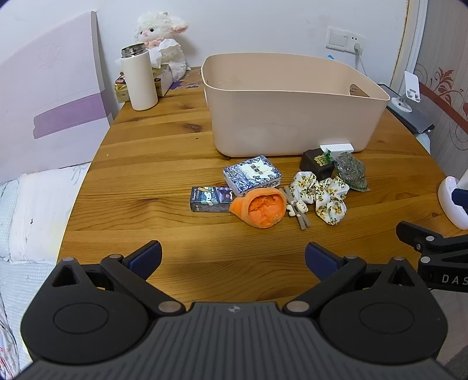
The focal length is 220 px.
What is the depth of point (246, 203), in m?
0.232
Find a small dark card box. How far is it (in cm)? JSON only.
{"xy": [210, 199], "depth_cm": 24.7}
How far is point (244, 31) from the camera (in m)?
0.566
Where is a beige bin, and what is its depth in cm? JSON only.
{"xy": [292, 111], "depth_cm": 25.4}
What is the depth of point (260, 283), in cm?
20.4
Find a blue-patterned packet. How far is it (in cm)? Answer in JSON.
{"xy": [252, 174], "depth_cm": 27.4}
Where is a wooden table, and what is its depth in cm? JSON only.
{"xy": [152, 175], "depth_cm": 30.4}
